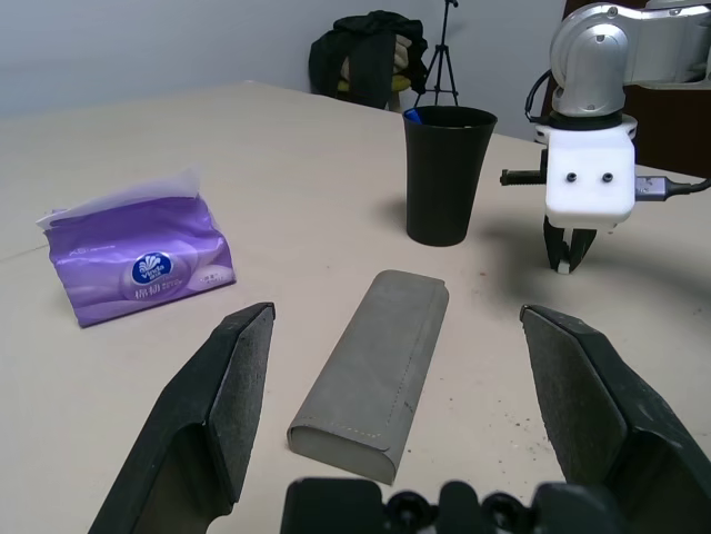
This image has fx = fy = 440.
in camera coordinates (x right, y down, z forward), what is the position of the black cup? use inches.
[3.0, -3.9, 14.0]

